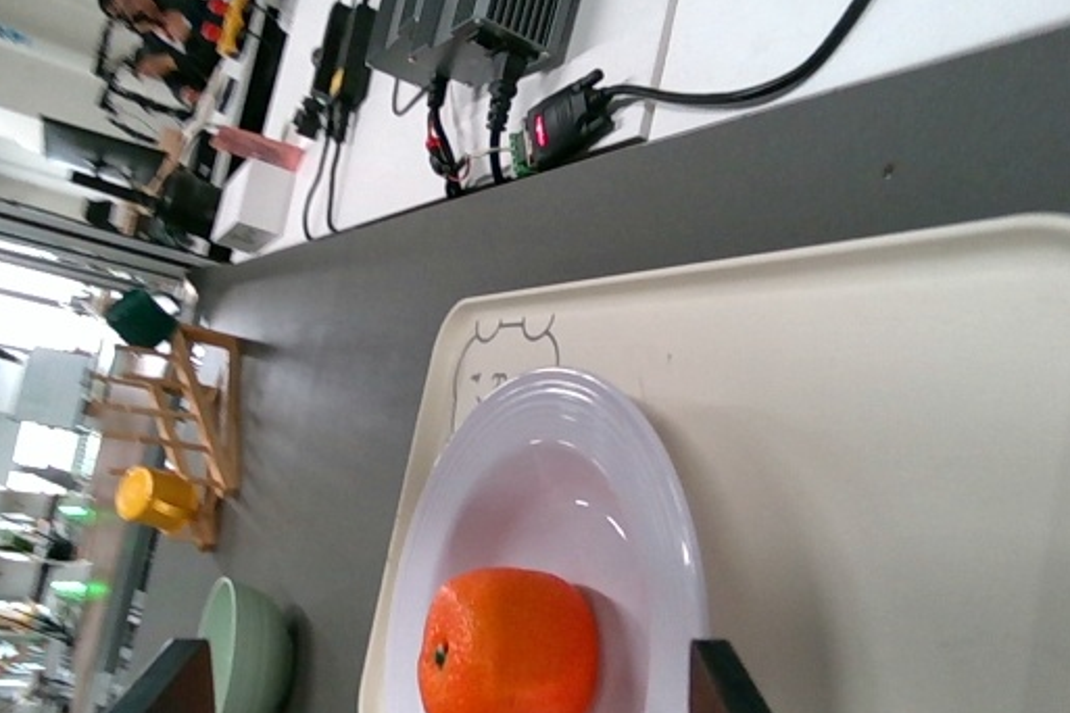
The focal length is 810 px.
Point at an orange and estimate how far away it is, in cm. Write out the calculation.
Location: (507, 666)
Edges: (420, 657), (597, 657)
Apparent size = 597 − 420 = 177 px
True size ≈ 6.7 cm
Distance = focal length × true size ÷ apparent size = 810 × 6.7 ÷ 177 = 30.7 cm
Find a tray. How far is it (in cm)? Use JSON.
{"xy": [902, 420], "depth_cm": 22.7}
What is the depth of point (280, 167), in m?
1.121
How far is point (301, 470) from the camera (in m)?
0.737
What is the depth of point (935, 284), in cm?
22.6
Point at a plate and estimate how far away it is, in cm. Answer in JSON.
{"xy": [553, 482], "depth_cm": 37.3}
